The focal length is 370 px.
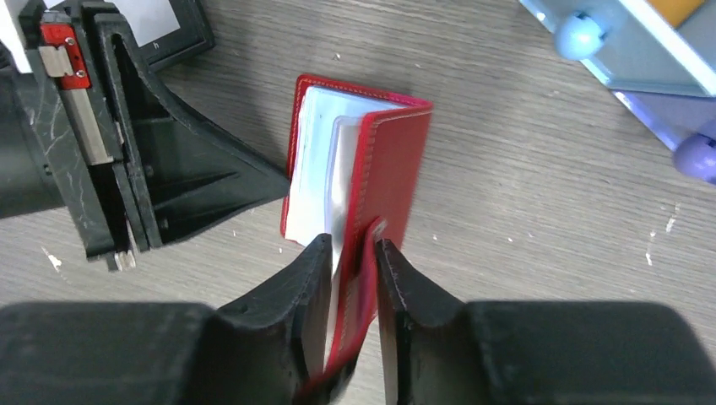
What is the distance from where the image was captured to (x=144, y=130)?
0.150m

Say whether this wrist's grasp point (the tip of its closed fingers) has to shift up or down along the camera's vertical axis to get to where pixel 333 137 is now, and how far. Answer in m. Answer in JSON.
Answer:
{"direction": "up", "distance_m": 0.052}

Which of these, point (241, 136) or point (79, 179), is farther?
point (241, 136)

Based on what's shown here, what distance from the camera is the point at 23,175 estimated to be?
0.130 m

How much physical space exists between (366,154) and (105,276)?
27.0 centimetres

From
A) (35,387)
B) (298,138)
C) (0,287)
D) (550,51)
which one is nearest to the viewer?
(35,387)

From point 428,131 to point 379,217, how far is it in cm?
7.2

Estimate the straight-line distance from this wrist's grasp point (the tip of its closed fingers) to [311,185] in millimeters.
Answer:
80

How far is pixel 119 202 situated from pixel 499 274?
0.690 ft

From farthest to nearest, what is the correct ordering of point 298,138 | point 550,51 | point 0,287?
1. point 0,287
2. point 298,138
3. point 550,51

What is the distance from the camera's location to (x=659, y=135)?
0.185 meters

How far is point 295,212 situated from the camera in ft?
0.763

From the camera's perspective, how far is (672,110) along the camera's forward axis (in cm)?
15.1

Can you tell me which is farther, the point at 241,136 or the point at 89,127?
the point at 241,136

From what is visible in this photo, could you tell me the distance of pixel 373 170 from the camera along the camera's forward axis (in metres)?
0.137

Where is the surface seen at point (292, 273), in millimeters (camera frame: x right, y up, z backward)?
(-18, -19, -100)

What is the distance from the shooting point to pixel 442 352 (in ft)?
0.155

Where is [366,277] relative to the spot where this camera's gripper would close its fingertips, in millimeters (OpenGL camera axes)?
(6, -13, 1)

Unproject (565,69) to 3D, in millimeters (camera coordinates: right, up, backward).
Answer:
(106, 69, -186)

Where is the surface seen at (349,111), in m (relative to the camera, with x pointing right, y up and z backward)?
(-0.005, 0.049, -0.195)

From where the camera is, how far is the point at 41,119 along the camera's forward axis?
117 millimetres

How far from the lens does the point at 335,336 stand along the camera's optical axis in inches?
5.62

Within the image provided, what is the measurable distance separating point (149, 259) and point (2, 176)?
0.523ft

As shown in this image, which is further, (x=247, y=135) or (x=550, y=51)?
(x=247, y=135)

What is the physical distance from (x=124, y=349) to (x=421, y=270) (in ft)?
0.713

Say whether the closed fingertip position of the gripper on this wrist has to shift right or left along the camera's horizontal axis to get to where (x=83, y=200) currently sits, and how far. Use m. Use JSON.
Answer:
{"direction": "left", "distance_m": 0.101}

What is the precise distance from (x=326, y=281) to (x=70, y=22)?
0.119 m
